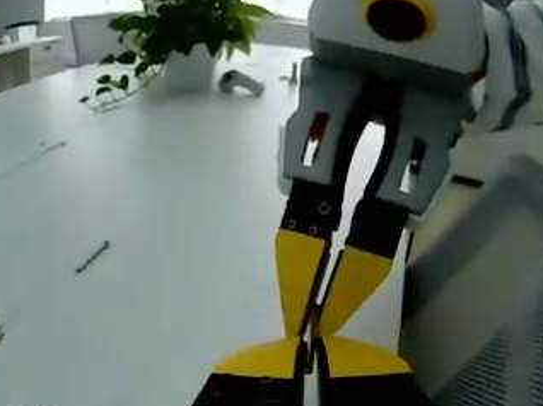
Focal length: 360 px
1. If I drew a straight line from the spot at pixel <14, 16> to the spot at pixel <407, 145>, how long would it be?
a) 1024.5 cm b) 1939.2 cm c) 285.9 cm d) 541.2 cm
d
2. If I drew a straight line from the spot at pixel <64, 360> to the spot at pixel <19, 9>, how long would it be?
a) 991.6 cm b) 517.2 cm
b
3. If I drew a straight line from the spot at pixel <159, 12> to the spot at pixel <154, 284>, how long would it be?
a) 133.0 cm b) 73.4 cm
b
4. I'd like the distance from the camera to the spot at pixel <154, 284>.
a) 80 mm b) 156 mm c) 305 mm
c
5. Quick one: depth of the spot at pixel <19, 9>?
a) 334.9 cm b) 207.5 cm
a
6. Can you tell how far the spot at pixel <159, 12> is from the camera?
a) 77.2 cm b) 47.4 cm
a
